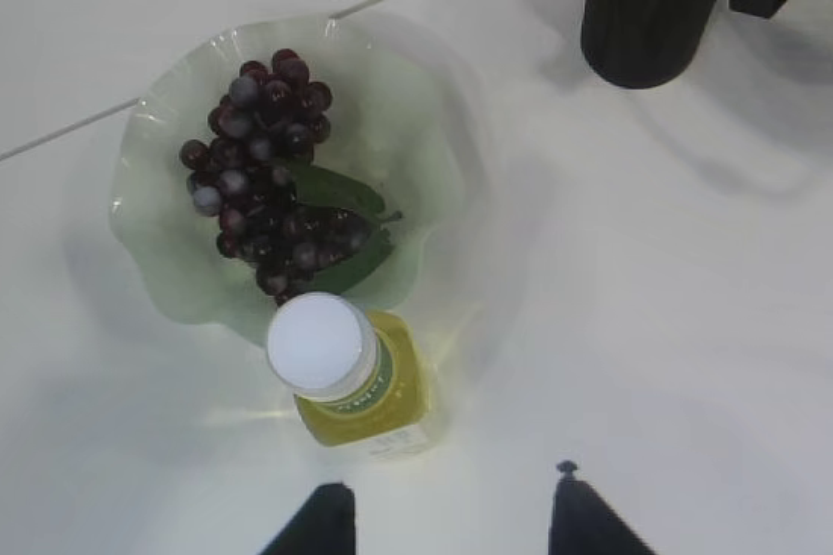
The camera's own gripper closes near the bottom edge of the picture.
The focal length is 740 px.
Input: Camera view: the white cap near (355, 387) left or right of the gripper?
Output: Left.
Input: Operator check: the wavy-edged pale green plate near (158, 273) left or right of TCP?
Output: Left.
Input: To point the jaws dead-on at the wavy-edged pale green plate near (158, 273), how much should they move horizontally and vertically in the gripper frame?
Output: 177mm left, 55mm down.
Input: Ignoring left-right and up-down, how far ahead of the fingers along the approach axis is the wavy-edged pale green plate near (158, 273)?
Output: Roughly 343mm.
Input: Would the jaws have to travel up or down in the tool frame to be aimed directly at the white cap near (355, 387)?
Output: Down.
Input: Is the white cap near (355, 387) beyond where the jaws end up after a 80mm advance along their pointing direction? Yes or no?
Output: Yes.
